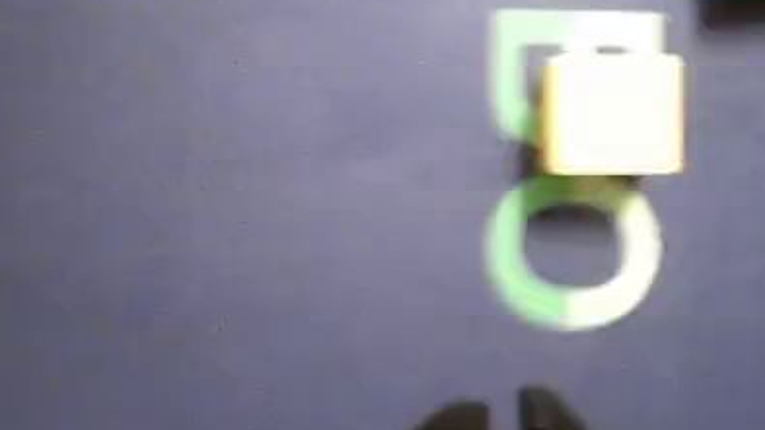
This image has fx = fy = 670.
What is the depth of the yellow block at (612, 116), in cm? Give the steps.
True span: about 2.7 cm
Edges: (612, 55), (612, 176)
Apparent span = 176 - 55 = 121 px
Depth = focal length * true span / apparent span = 670 * 2.7 / 121 = 15.0 cm
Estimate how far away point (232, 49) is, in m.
0.170
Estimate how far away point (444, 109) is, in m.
0.171
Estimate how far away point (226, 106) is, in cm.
17.0
